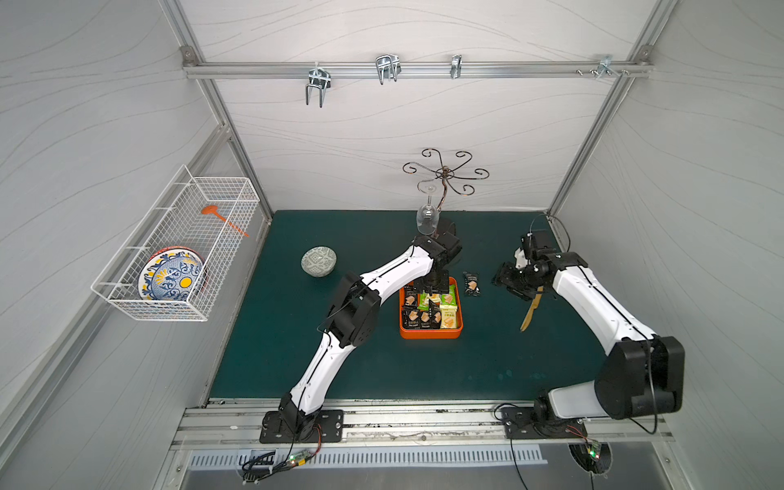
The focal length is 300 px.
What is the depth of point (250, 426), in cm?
76.0
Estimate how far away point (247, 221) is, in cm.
76.4
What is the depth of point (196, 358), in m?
0.821
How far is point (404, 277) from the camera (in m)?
0.642
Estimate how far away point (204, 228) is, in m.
0.762
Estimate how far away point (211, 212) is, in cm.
78.6
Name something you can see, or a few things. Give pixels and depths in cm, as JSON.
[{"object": "white wire basket", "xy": [188, 248], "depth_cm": 61.2}, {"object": "metal glass holder stand", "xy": [440, 242], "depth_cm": 78.9}, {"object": "colourful patterned plate", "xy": [186, 278], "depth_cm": 63.7}, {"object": "clear wine glass", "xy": [426, 219], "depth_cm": 91.4}, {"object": "aluminium base rail", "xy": [370, 425], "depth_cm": 76.2}, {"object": "black cookie packet", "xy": [431, 317], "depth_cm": 90.3}]
